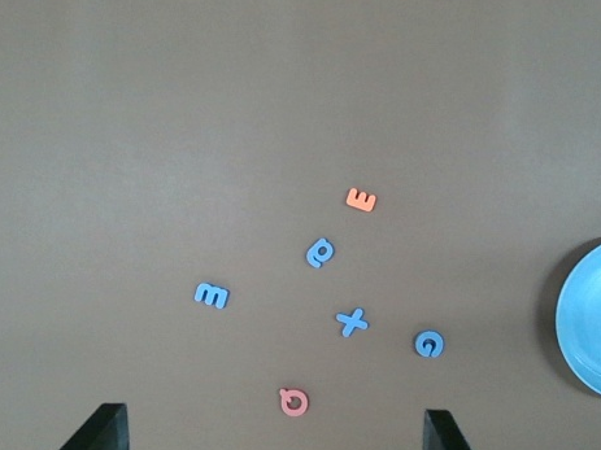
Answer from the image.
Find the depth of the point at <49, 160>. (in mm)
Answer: 625 millimetres
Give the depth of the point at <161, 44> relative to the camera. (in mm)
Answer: 619 millimetres
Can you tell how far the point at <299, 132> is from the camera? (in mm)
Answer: 611 millimetres
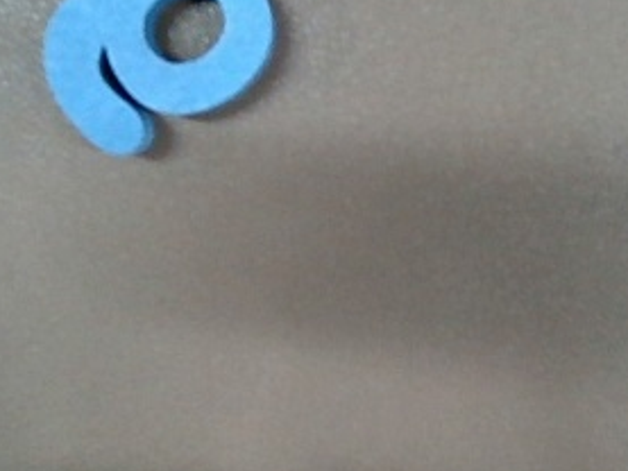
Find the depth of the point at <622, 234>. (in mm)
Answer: 133 millimetres
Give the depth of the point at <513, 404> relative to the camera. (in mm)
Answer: 138 millimetres
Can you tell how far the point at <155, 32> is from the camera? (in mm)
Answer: 130 millimetres
